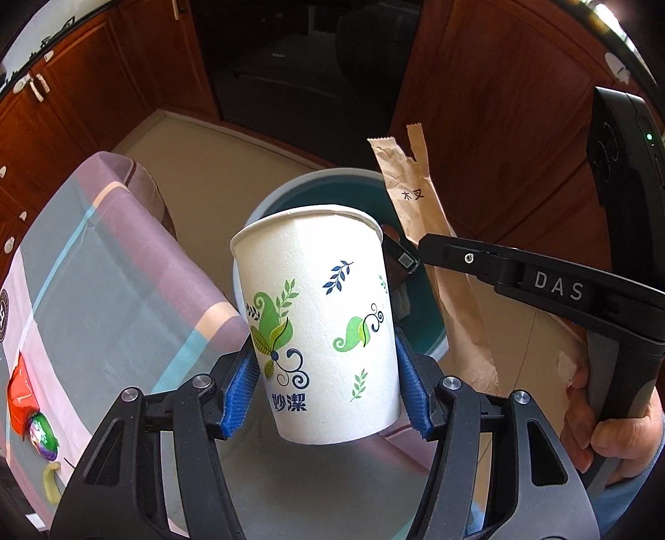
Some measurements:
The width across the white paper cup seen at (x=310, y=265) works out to 5.2 cm.
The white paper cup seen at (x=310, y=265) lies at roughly 8.2 cm from the camera.
